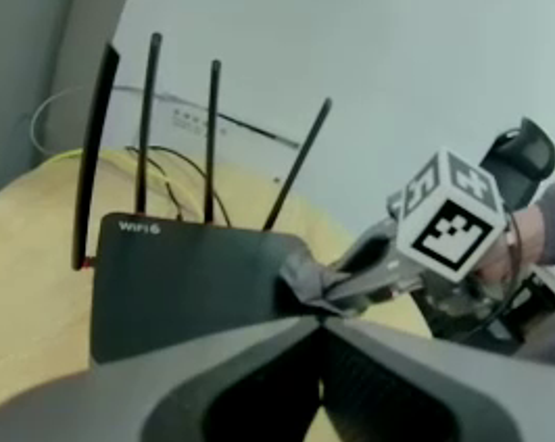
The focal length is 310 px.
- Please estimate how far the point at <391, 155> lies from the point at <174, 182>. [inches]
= 18.2
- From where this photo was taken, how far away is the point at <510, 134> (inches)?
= 32.0
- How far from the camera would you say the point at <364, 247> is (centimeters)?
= 34.2
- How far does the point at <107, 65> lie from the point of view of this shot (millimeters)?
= 193
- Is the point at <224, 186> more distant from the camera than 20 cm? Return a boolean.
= true
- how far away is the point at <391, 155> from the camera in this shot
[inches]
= 25.9
